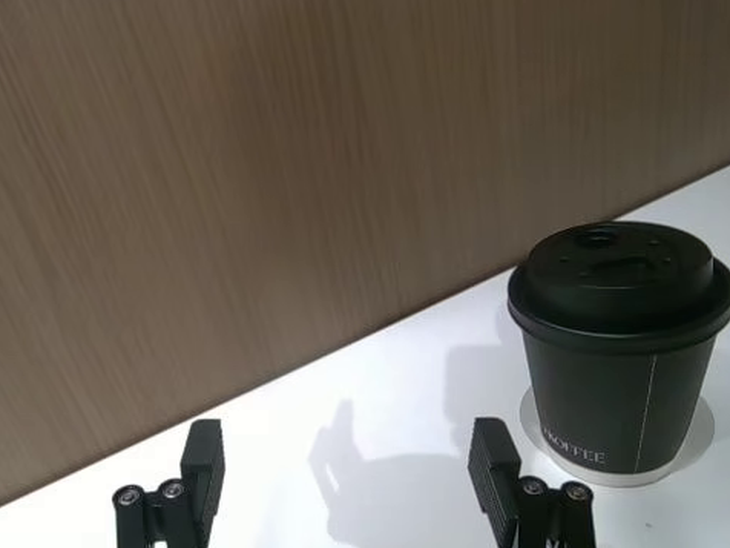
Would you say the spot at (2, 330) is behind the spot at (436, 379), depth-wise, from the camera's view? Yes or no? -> no
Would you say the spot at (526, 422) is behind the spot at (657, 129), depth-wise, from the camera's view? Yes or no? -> no
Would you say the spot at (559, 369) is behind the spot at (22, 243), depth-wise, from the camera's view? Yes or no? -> no
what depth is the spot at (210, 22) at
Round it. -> approx. 13 inches
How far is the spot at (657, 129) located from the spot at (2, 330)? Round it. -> approx. 20 inches
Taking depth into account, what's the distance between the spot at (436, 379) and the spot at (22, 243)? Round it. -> approx. 10 inches
